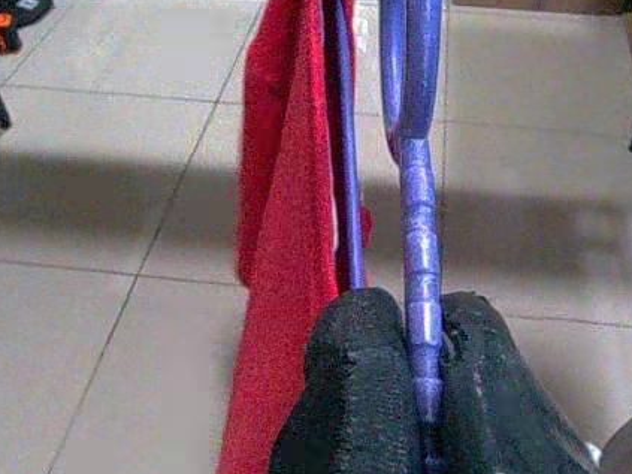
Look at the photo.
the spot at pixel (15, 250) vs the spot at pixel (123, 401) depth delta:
21 centimetres
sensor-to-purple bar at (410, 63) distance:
9 centimetres
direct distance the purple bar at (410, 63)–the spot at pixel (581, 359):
100 centimetres
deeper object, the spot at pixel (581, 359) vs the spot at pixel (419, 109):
the spot at pixel (581, 359)
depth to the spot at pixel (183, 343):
99 centimetres
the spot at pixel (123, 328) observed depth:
101 centimetres
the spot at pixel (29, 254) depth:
112 centimetres
